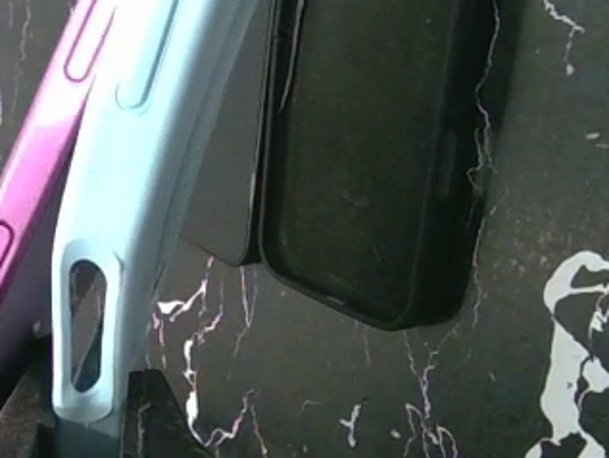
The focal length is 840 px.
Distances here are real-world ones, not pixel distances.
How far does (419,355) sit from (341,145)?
7.1 centimetres

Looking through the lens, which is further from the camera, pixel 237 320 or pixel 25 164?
pixel 237 320

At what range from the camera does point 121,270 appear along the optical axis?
10.9 centimetres

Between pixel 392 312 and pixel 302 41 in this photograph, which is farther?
pixel 302 41

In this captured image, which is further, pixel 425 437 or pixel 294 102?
pixel 294 102

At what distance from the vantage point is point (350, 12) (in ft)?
0.893

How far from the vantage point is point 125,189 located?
0.343 feet

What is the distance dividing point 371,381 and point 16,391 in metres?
0.176

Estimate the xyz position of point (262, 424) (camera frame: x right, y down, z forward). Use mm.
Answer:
(-17, 77, 329)

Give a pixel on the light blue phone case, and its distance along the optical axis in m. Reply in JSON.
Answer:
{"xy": [171, 31], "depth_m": 0.099}

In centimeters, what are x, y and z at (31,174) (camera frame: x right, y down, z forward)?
(-3.6, -0.7, 10.8)

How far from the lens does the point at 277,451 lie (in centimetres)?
32.2

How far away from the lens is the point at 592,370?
0.736ft

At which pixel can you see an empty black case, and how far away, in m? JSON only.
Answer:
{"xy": [373, 70], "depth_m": 0.268}

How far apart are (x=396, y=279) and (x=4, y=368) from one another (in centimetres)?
16.0

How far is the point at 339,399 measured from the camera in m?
0.294

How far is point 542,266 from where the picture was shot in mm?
234

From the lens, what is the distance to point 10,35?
0.486 metres

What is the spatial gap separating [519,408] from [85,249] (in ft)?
0.547
